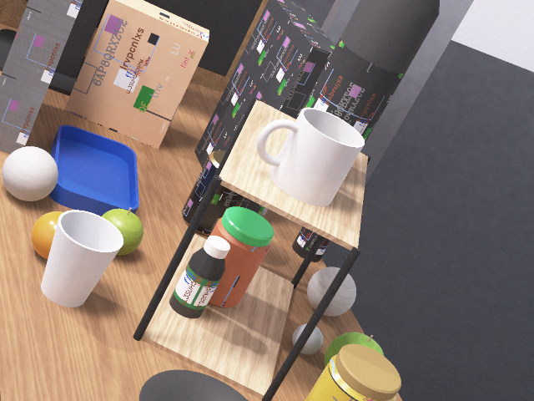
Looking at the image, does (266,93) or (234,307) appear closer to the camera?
(234,307)

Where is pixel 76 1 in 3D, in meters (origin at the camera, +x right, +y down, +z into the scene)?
(-0.249, -0.260, 1.251)

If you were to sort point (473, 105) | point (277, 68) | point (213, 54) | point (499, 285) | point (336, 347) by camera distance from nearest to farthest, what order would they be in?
1. point (336, 347)
2. point (277, 68)
3. point (213, 54)
4. point (499, 285)
5. point (473, 105)

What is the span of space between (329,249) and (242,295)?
180.0 centimetres

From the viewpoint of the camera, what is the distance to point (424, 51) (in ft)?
10.426

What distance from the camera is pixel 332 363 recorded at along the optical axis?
1.068 meters

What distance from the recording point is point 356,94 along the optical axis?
1111 mm

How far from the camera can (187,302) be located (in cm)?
118.6

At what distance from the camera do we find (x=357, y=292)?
2.877 m

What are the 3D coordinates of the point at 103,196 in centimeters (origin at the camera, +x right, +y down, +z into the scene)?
(-23.2, -0.5, 136.2)

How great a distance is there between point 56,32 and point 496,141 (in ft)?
13.225

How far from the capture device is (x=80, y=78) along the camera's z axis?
151.8 centimetres

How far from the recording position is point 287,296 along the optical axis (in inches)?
53.29

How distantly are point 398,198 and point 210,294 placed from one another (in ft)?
8.406

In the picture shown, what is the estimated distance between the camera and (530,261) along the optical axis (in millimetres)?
3764

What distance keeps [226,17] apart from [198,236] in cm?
45.9

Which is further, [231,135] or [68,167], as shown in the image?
[231,135]

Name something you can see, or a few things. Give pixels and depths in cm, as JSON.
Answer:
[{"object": "box", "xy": [138, 70], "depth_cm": 151.4}, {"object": "tray", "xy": [93, 172], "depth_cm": 140.8}]
